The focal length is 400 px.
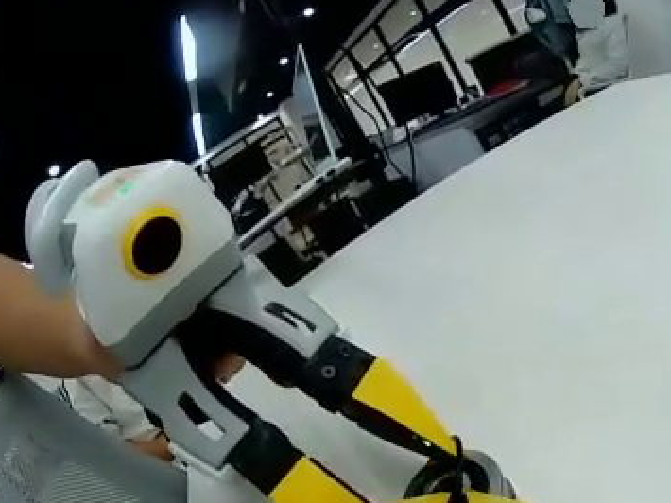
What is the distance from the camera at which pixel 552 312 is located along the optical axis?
0.200m

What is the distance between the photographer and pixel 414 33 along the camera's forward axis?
389.1 cm

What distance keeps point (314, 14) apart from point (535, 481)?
15.556 feet

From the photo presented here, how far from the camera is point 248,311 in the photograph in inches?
6.93

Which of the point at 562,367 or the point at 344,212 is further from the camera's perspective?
the point at 344,212

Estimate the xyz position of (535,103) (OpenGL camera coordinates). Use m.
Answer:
(0.983, 0.813, -1.799)

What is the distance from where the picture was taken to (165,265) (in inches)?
5.94

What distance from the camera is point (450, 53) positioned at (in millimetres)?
3679

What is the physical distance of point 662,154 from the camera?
0.983 feet

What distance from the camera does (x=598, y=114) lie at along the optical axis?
22.78 inches

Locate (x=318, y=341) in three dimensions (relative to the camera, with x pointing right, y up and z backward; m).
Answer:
(-0.008, -0.036, -0.161)

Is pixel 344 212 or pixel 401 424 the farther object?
pixel 344 212

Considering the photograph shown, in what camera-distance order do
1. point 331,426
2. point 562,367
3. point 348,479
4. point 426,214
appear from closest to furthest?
point 562,367 → point 348,479 → point 331,426 → point 426,214

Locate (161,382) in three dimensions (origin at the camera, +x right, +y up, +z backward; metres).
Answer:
(-0.077, -0.051, -0.153)

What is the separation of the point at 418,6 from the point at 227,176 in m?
2.576

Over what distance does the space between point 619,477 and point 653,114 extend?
1.866ft

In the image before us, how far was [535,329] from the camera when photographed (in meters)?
0.197

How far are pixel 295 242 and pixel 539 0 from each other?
2850 millimetres

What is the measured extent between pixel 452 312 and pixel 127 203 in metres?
0.218

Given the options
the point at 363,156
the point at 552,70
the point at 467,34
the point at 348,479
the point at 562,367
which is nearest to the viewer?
the point at 562,367

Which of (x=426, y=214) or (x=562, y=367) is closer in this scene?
(x=562, y=367)

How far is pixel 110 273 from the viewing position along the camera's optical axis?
0.133 meters

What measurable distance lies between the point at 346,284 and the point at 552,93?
6.043 ft
